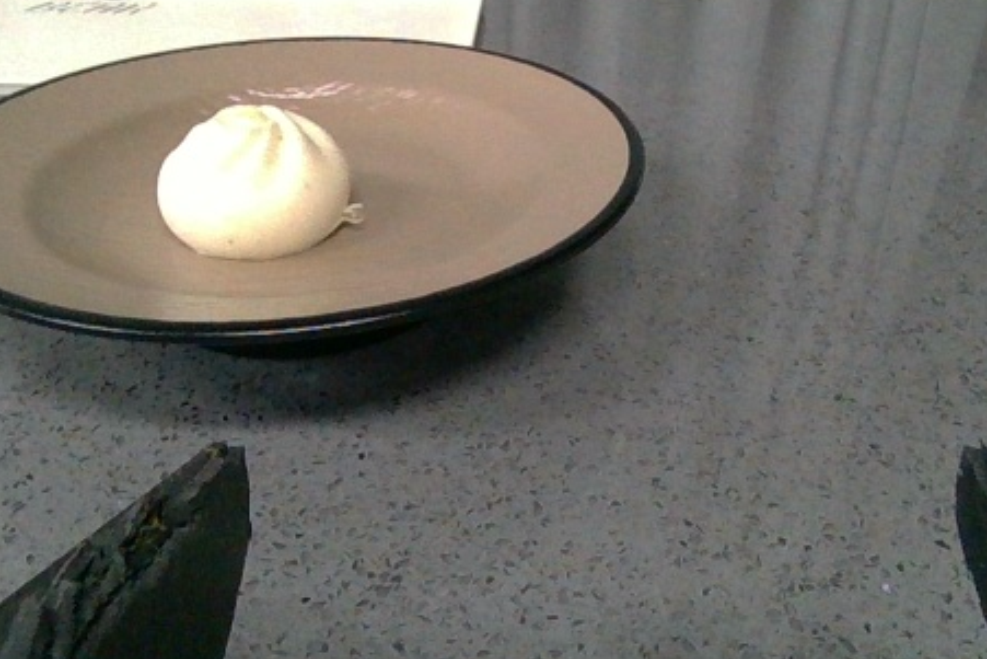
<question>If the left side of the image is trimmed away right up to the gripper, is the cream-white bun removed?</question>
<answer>yes</answer>
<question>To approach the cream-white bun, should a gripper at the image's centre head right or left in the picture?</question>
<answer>left</answer>
